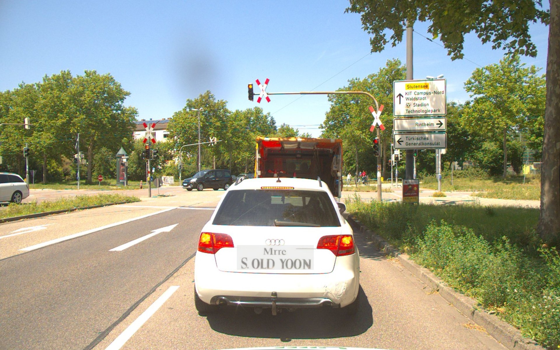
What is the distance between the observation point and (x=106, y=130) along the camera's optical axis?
66787 mm

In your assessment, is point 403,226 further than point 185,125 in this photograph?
No

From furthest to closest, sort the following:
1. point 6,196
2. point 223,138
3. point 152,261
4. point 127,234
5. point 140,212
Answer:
point 223,138
point 6,196
point 140,212
point 127,234
point 152,261

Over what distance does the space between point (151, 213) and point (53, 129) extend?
55174 millimetres

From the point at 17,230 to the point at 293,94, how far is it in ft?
51.5

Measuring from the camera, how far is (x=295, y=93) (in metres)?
25.1

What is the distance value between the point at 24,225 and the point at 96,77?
60.1 m

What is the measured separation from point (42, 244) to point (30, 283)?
378cm

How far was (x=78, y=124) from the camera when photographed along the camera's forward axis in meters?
65.6

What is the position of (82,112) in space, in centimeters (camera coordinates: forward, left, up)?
(6544, 2811, 791)

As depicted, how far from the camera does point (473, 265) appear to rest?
19.0 feet

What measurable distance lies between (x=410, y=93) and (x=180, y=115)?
63891 millimetres

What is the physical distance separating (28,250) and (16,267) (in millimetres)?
1791

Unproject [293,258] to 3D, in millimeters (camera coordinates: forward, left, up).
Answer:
(4432, -84, -776)

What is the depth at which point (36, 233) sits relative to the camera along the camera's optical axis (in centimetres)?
1180

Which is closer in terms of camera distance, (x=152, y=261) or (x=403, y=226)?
(x=152, y=261)

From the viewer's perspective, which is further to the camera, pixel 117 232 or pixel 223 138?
pixel 223 138

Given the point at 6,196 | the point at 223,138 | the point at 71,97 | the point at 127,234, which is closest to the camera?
the point at 127,234

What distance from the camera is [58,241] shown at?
1038 centimetres

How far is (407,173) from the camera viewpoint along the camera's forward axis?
6598 centimetres

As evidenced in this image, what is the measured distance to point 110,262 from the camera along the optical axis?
7937mm

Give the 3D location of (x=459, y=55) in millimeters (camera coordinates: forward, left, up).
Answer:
(11021, -4099, 2606)

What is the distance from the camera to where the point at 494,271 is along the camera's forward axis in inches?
192
